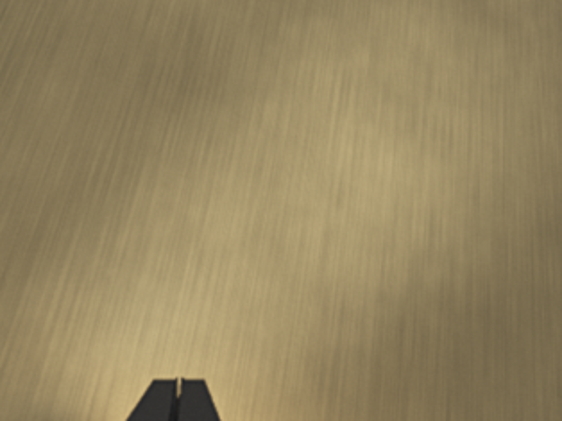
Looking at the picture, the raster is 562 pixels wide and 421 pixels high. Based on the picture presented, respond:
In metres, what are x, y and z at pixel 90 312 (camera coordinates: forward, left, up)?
(0.210, 0.063, -0.034)

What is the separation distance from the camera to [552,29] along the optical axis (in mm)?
370

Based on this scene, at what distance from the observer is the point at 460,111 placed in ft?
1.04

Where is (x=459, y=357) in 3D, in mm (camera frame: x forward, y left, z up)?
(263, -70, -58)

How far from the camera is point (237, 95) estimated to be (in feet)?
0.88

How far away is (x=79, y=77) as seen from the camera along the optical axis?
0.792 ft

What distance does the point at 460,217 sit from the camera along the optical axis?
0.29 meters

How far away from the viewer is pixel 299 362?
0.769ft

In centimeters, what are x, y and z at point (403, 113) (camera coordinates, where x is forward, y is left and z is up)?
(30.2, -5.5, 4.4)

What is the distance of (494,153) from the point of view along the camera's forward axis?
31.5 cm

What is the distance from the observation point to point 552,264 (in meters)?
0.30

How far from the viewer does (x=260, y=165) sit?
26.0 cm
